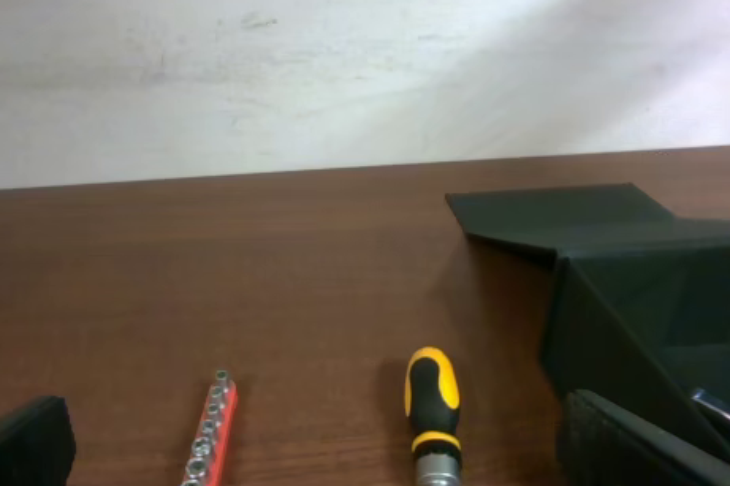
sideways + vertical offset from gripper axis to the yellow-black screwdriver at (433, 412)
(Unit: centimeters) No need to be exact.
right by 6 / down by 13
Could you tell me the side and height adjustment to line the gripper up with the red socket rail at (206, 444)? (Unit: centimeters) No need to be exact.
left by 6 / down by 14
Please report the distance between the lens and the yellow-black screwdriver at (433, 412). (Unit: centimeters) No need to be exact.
27
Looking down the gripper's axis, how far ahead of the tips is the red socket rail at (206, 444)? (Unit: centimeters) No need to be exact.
12
